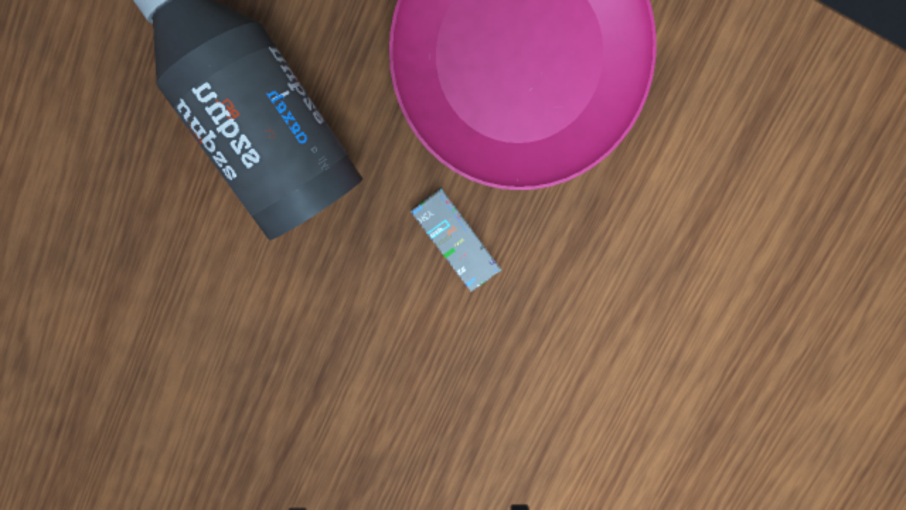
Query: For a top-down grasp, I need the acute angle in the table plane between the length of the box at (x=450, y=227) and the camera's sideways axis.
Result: approximately 54°
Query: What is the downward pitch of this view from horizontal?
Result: approximately 75°
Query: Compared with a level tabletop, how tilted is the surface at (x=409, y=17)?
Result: approximately 29°
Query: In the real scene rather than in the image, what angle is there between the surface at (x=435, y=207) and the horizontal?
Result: approximately 1°
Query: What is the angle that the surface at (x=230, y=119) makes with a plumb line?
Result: approximately 82°
